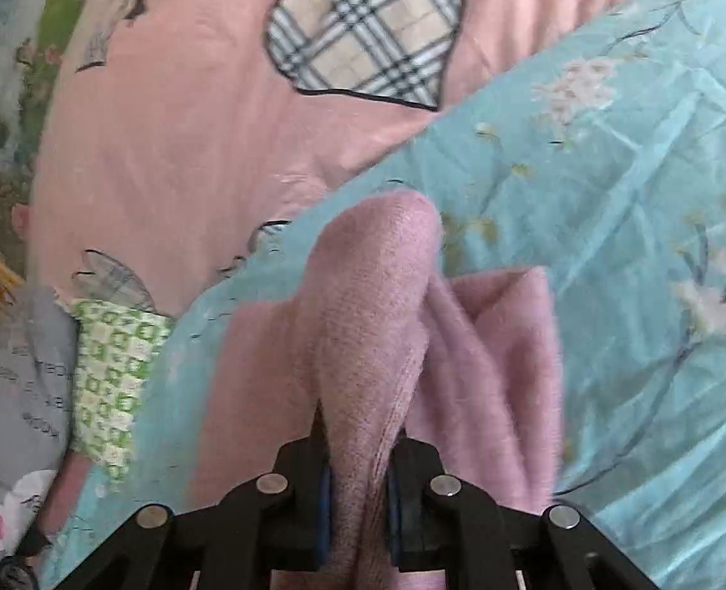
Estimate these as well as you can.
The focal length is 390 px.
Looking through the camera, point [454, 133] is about 29.3 cm away.
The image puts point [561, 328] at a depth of 17.1 cm.
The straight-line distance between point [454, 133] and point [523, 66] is 9.0 cm.
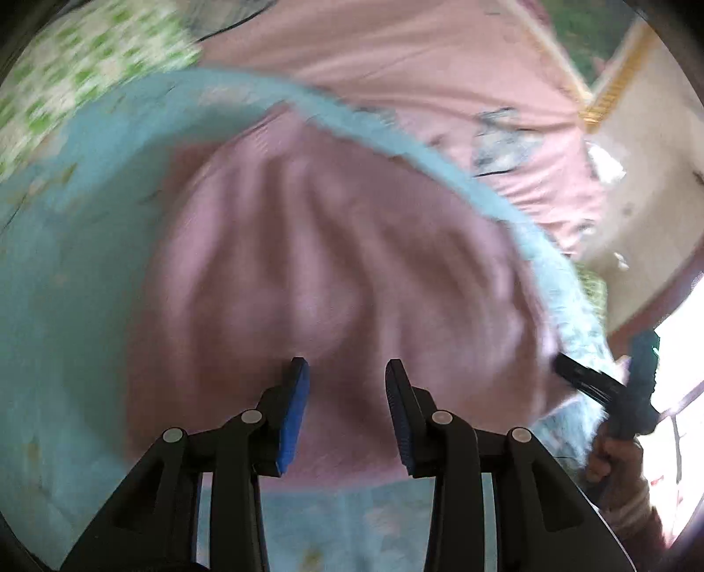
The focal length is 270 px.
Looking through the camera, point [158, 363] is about 10.9 cm away.
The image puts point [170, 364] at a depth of 11.2 cm.
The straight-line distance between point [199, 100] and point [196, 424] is 32.7 cm.
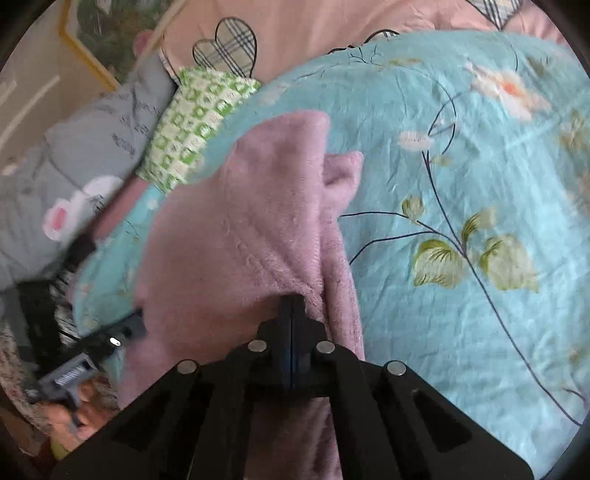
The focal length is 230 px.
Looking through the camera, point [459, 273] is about 10.0 cm away.
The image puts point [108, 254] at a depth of 41.8 cm.
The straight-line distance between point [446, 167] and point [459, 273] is 8.6 cm.
